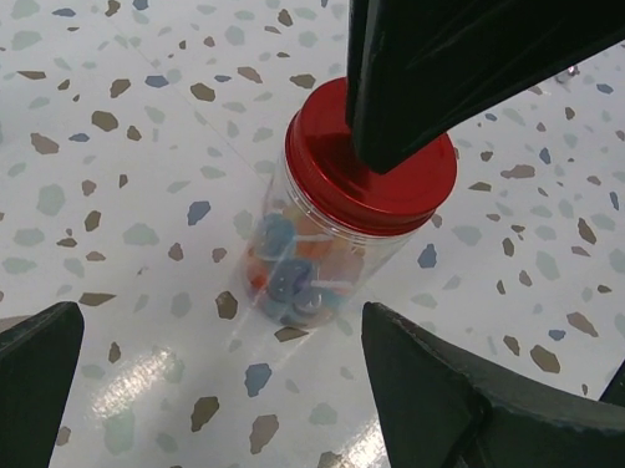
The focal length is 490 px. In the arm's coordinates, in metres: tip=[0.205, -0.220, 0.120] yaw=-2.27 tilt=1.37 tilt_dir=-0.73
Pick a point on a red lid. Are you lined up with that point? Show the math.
Red lid: pixel (390, 204)
Where the gripper would land if lowered vertically: (197, 391)
Error right in the image ≈ 0.054 m
Error up in the image ≈ 0.036 m
Image right, in the arm's axes = (cos(yaw), sin(yaw)) = (cos(-2.27), sin(-2.27)) = (-0.644, -0.765)
Image up, in the arm's axes = (-sin(yaw), cos(yaw)) = (0.765, -0.644)
Move = error right · image right + error up · image up = 0.054 · (-0.644, -0.765) + 0.036 · (0.765, -0.644) = (-0.007, -0.064) m
New position = tip + move = (0.205, -0.220) + (-0.007, -0.064) = (0.198, -0.284) m
Distance to move = √((-0.007)² + (-0.064)²) = 0.064 m
Lined up (within 0.02 m)? 0.064 ≥ 0.02, so no
